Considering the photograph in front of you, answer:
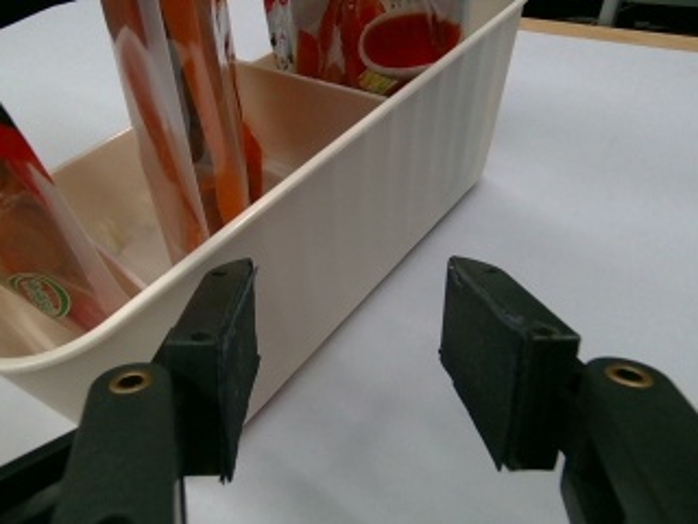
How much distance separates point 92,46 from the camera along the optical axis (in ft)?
1.481

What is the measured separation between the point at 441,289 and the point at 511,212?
0.202 ft

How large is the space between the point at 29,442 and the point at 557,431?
184 mm

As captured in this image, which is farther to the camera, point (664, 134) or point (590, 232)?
point (664, 134)

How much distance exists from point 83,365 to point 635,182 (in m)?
0.260

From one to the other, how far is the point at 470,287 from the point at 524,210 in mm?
166

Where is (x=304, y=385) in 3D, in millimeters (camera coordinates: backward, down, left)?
(-180, 47, 17)

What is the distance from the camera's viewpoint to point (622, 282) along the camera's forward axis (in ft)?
0.674

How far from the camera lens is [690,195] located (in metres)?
0.240

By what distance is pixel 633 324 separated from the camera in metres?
0.191

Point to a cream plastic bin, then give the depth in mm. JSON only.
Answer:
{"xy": [374, 186], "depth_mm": 155}

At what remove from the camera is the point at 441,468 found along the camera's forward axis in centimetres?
15.7

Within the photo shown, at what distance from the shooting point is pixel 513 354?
7.3 centimetres

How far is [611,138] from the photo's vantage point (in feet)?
0.903

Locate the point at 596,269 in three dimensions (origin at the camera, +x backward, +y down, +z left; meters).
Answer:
(-0.211, 0.003, -0.105)

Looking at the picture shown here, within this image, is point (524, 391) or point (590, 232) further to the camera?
point (590, 232)

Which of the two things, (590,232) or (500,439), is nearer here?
(500,439)

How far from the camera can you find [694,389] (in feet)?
0.564
